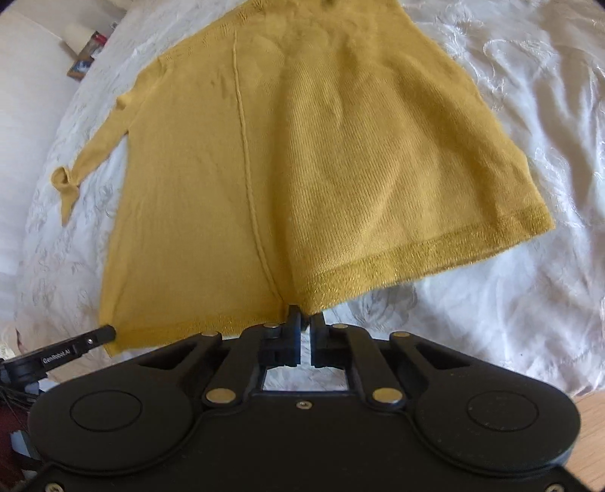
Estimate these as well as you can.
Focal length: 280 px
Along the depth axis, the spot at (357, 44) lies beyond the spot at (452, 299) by 43mm.
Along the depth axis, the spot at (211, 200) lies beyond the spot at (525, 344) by 93mm.
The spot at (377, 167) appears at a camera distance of 139mm.
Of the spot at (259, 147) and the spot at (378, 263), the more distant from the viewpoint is the spot at (259, 147).
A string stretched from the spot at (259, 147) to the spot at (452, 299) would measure 160mm.
